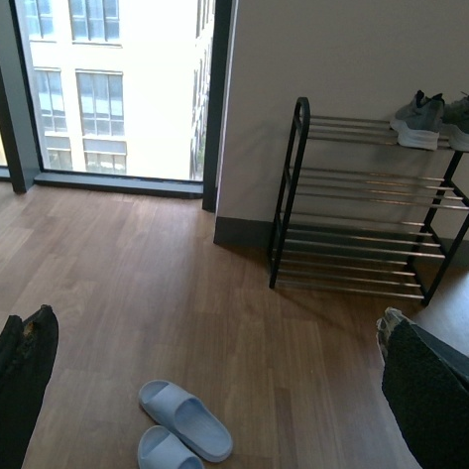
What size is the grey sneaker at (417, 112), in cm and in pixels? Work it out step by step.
True size ≈ 12.5 cm
Edge pixels: (411, 147), (421, 91)
Size in pixels = sqrt((421 - 411)^2 + (147 - 91)^2) = 57 px
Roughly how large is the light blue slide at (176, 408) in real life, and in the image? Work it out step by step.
True size ≈ 21.2 cm
Edge pixels: (145, 384), (230, 452)
Size in pixels = sqrt((230 - 145)^2 + (452 - 384)^2) = 109 px
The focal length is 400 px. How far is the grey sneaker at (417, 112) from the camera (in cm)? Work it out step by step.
Depth = focal length * true size / size in pixels = 400 * 12.5 / 57 = 87.7 cm
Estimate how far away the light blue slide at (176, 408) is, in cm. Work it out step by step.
Depth = focal length * true size / size in pixels = 400 * 21.2 / 109 = 77.8 cm
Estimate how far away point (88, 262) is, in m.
1.239
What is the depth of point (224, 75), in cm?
119.4
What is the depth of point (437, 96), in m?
0.872
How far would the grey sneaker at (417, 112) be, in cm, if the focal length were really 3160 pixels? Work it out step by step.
Depth = focal length * true size / size in pixels = 3160 * 12.5 / 57 = 693.0 cm
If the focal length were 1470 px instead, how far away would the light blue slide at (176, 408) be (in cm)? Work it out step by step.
Depth = focal length * true size / size in pixels = 1470 * 21.2 / 109 = 285.9 cm
